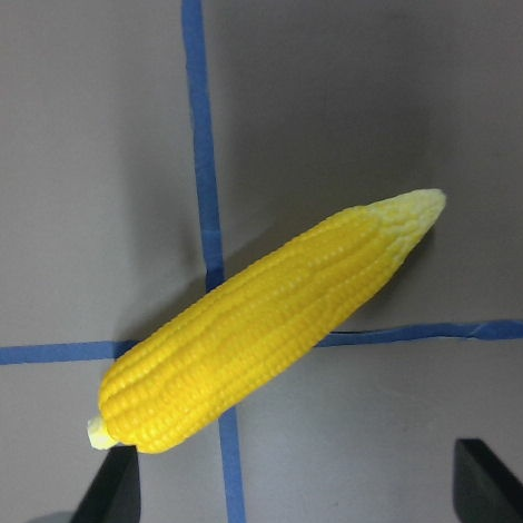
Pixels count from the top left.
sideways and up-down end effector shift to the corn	Left 7 mm, up 29 mm.
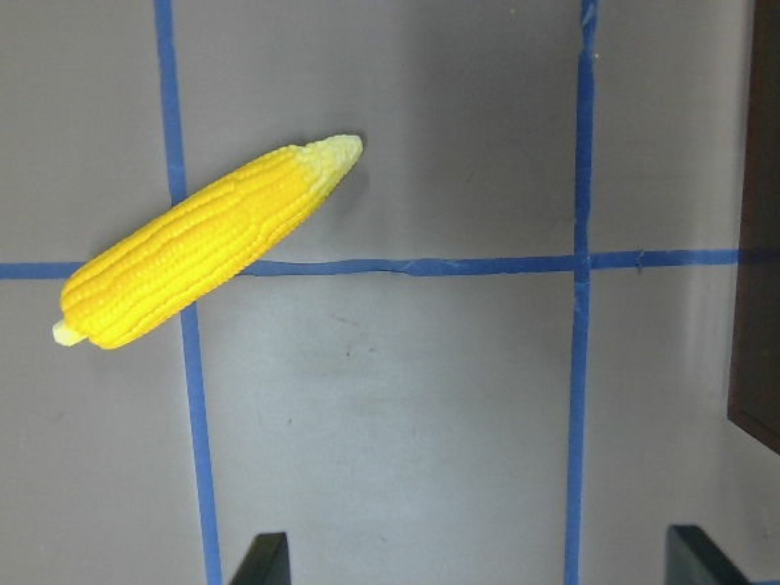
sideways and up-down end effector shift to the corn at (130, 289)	Left 167 mm, up 56 mm.
